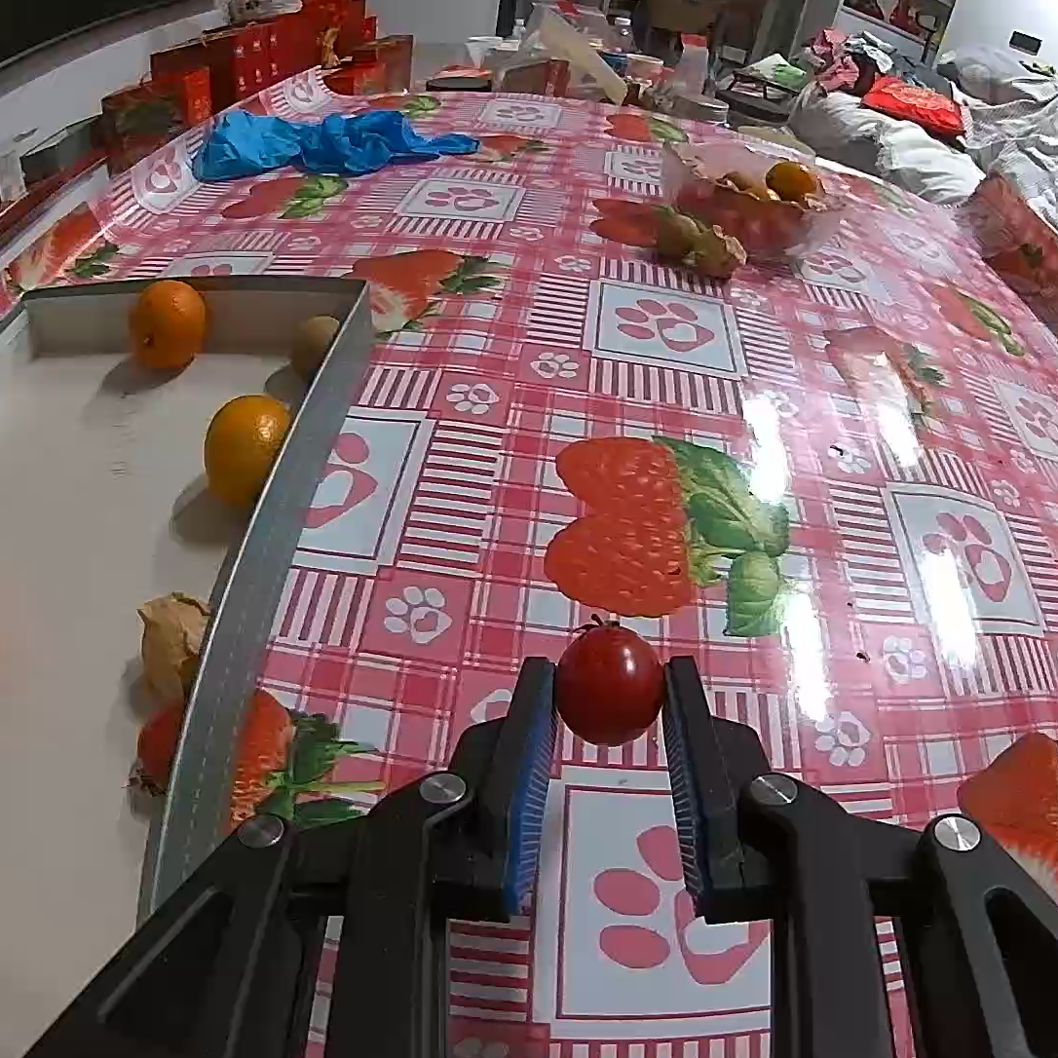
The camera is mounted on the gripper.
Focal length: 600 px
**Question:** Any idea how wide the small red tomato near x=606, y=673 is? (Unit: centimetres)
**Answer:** Maybe 2.2 cm.

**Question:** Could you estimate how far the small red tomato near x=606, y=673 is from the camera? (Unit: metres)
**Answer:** It's about 0.112 m away.

